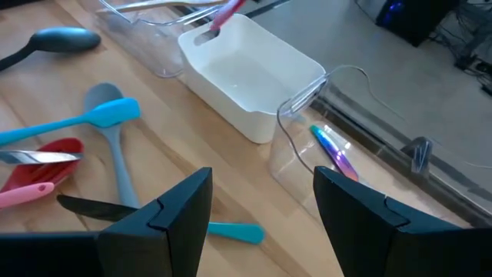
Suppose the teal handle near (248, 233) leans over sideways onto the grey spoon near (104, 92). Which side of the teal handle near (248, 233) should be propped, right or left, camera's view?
left
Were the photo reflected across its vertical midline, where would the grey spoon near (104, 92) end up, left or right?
right
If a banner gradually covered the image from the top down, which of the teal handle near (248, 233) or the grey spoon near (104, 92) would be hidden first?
the grey spoon
